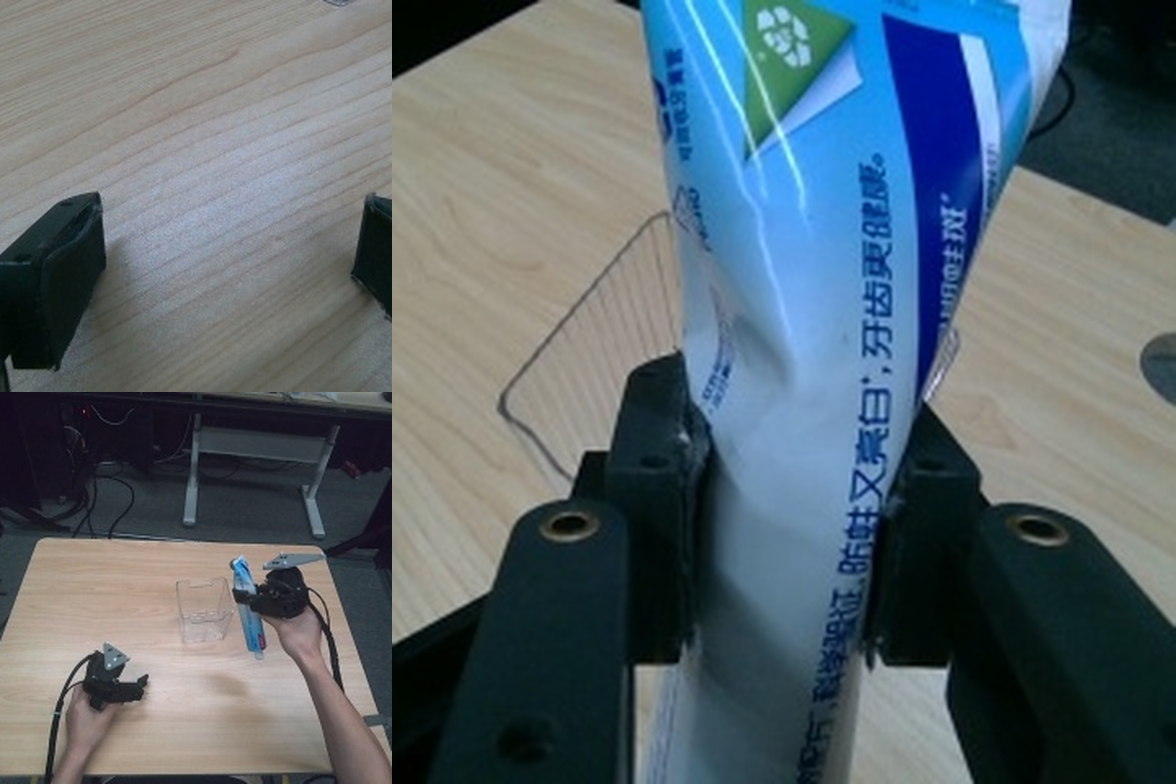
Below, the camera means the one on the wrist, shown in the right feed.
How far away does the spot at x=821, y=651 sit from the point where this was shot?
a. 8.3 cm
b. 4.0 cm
a
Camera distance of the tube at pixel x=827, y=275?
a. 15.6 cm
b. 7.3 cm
b
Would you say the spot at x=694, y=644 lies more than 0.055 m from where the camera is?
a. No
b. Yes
b
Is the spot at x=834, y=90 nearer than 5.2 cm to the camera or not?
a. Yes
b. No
b
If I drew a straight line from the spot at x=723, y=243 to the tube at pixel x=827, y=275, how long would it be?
1.1 cm.
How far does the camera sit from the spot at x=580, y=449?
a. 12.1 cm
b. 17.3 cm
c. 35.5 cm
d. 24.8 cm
d
